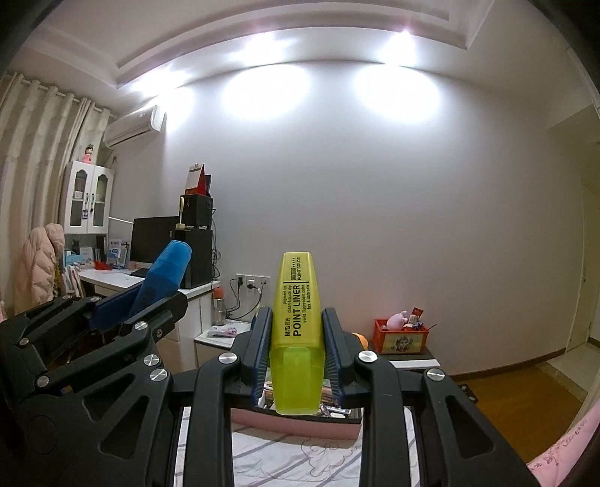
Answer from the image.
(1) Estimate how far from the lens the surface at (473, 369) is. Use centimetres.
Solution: Approx. 131.8 cm.
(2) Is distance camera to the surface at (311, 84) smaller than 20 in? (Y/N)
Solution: N.
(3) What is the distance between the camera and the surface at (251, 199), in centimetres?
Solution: Approx. 153.7 cm.
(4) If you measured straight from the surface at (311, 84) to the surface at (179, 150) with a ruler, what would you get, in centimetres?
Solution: Approx. 119.9 cm.
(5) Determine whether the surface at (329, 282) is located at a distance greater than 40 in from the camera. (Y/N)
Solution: Y.
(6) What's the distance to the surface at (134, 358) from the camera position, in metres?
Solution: Approx. 0.078 m.
